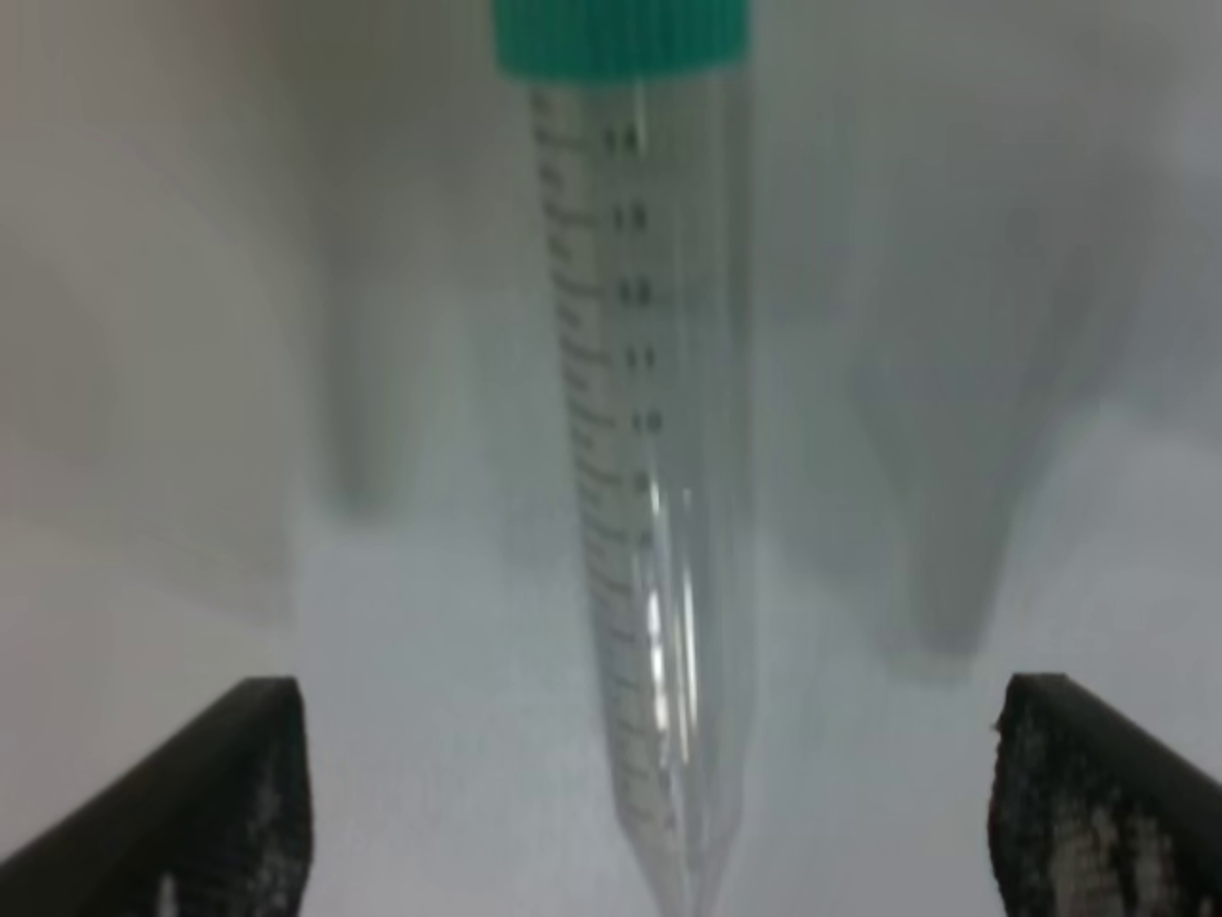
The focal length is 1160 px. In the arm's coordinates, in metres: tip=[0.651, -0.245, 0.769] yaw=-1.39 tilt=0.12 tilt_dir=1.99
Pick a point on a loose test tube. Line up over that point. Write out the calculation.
Loose test tube: at (640, 537)
Spot straight below the gripper: (649, 649)
Error right in the image ≈ -0.001 m
Error up in the image ≈ 0.014 m
Image right, in the arm's axes = (cos(yaw), sin(yaw)) = (cos(-1.39), sin(-1.39)) = (0.180, -0.984)
Image up, in the arm's axes = (-sin(yaw), cos(yaw)) = (0.984, 0.180)
Move = error right × image right + error up × image up = -0.001 × (0.180, -0.984) + 0.014 × (0.984, 0.180) = (0.014, 0.004) m
New position = tip + move = (0.651, -0.245) + (0.014, 0.004) = (0.665, -0.241) m
Distance to move = √(0.014² + 0.004²) = 0.015 m
Already lined up (within 0.02 m)? 0.015 < 0.02, so yes
